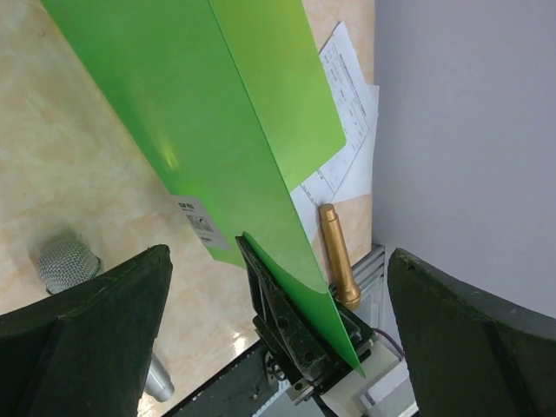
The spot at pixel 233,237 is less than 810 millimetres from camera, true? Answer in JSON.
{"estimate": true}
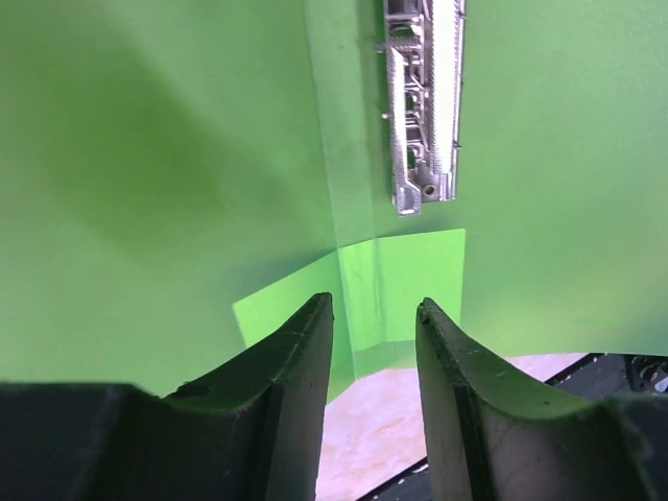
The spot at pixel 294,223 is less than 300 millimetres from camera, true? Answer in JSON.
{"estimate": true}
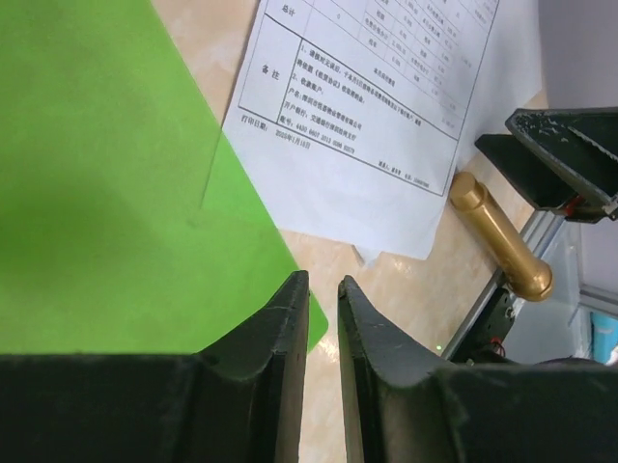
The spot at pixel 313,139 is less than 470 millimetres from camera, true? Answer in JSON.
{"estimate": true}
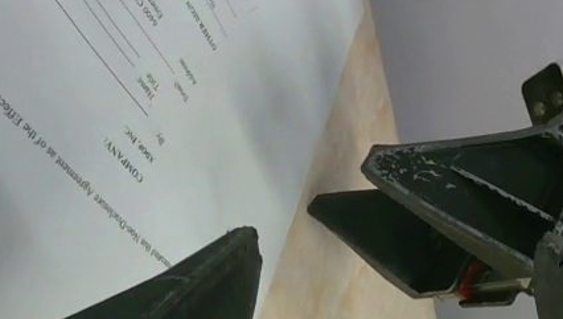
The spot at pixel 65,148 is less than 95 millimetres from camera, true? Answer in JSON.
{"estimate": false}
